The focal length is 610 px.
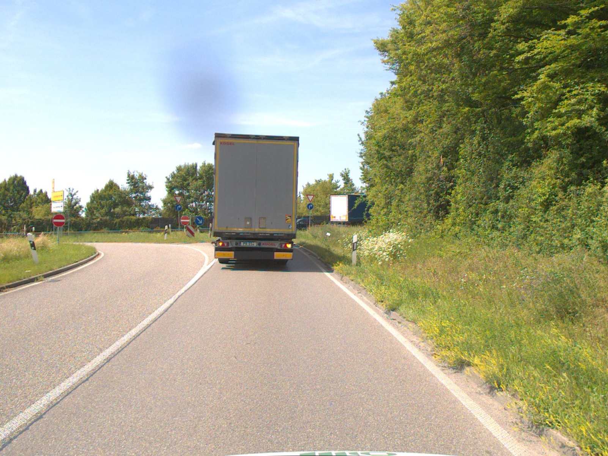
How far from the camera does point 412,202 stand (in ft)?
87.8

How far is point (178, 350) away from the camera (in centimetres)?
740

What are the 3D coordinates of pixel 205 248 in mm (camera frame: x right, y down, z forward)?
(-5011, 1009, 31326)

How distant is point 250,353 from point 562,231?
26.5ft

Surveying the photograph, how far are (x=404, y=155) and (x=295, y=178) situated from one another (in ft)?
39.6

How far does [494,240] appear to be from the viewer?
1624 centimetres

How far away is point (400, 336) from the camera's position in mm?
8441

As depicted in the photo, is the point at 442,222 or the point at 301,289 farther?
the point at 442,222

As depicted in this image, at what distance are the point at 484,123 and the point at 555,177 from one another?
5923 mm

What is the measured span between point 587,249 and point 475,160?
793cm

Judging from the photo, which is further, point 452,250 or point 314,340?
point 452,250

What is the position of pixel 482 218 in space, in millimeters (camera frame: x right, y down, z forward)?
(5191, -262, 17796)

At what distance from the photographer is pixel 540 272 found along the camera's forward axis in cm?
973

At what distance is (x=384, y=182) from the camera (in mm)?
35379

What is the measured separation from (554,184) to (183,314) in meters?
8.52

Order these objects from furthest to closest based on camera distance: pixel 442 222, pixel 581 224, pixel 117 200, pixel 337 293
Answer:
pixel 117 200
pixel 442 222
pixel 337 293
pixel 581 224

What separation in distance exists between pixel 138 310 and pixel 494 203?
10.5 meters

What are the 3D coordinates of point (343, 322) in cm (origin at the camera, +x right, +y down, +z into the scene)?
(61, 139, 951)

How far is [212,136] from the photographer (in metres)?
18.1

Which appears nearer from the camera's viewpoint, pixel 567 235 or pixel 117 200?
pixel 567 235

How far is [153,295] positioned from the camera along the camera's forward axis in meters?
12.7

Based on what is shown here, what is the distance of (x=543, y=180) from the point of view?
45.7 ft

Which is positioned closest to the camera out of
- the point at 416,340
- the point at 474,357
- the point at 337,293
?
the point at 474,357
